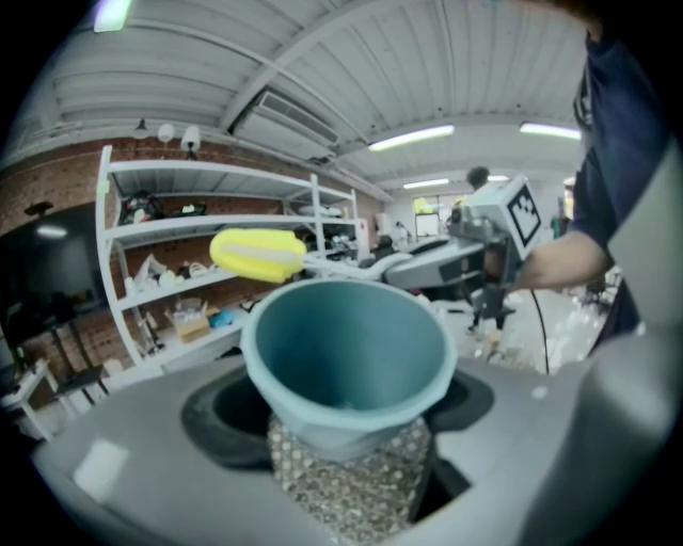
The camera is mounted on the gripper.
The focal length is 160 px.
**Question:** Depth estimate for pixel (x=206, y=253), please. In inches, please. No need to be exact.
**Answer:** 53 in

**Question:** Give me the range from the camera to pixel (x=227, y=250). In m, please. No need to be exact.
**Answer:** 0.13 m

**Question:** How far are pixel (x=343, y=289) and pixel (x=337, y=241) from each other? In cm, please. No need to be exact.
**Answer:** 227 cm

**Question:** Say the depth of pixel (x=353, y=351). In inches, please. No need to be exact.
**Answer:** 4 in

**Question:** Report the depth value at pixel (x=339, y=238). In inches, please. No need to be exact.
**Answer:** 96 in

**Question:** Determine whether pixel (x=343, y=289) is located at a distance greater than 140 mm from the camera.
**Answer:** No

